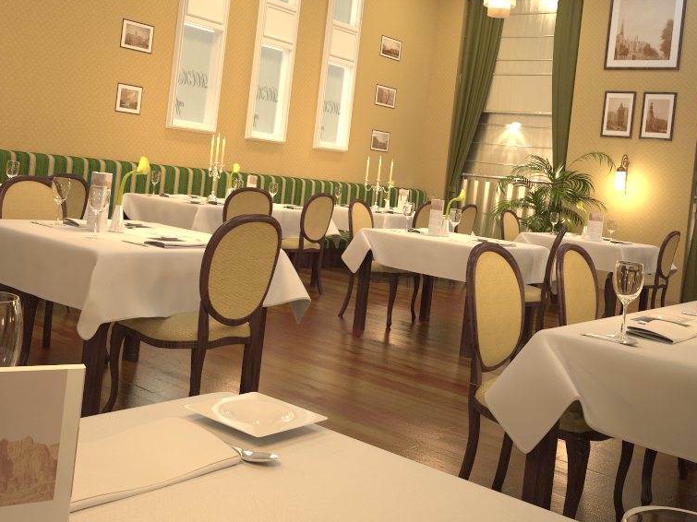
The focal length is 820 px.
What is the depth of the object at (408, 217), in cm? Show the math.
Edges: (405, 202), (405, 232)
True size ≈ 23.6 cm
Size in the image = 232 − 202 = 30 px
Depth = focal length × true size / size in the image = 820 × 23.6 / 30 = 645.1 cm
